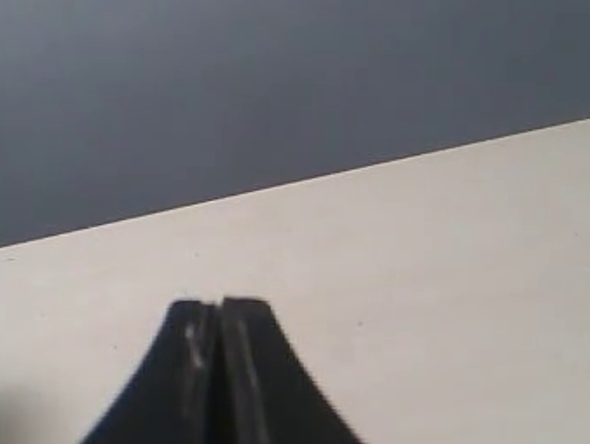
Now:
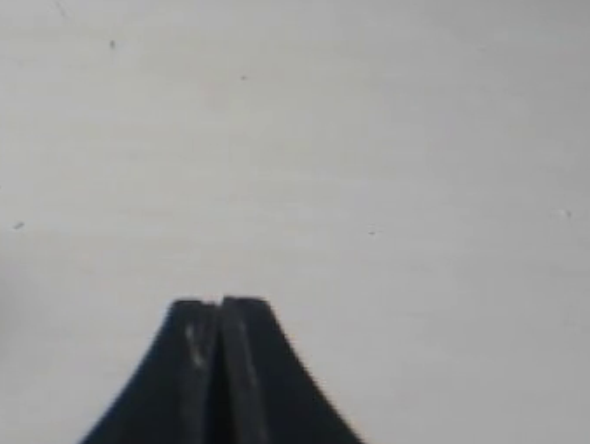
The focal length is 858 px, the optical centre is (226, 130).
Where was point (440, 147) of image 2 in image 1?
[561, 350]
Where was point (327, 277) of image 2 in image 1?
out of view
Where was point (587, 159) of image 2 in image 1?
out of view
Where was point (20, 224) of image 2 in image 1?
out of view
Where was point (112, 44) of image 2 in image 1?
hidden
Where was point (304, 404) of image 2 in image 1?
on the gripper
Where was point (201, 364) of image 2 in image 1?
on the gripper
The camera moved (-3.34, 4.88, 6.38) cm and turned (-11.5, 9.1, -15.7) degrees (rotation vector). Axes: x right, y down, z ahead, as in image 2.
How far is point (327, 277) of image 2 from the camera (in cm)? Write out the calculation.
In image 1: out of view, so can't triangulate
Estimated depth ~ 37.6 cm
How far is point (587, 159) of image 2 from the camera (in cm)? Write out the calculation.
In image 1: out of view, so can't triangulate
Estimated depth ~ 45.8 cm
